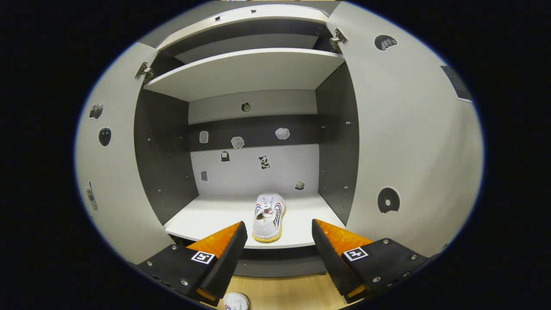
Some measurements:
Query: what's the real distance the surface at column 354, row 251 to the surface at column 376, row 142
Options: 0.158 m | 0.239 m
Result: 0.158 m
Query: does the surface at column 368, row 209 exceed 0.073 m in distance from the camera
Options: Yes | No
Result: Yes
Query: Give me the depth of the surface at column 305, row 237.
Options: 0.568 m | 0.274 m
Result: 0.274 m
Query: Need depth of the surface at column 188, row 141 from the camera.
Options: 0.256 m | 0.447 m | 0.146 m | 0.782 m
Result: 0.447 m
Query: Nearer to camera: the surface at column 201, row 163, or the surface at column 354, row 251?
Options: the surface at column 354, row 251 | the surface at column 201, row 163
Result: the surface at column 354, row 251
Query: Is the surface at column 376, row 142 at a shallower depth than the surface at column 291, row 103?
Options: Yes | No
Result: Yes
